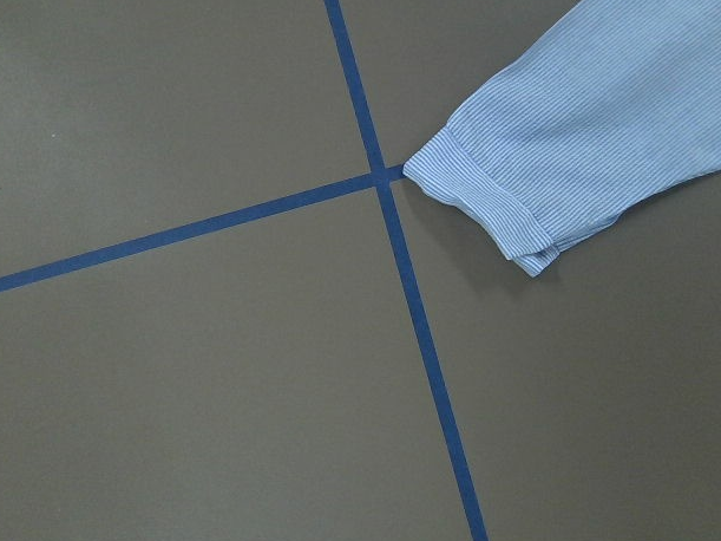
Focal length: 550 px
real distance the spot at pixel (109, 284) to the dark blue tape lines at (412, 293) ... 21.5 centimeters
the spot at pixel (155, 135) distance from lens ... 39.5 centimeters
range to the dark blue tape lines at (412, 293) ... 37.7 centimeters
point-to-point distance the spot at pixel (279, 116)–the spot at pixel (283, 51) ... 4.7 centimeters
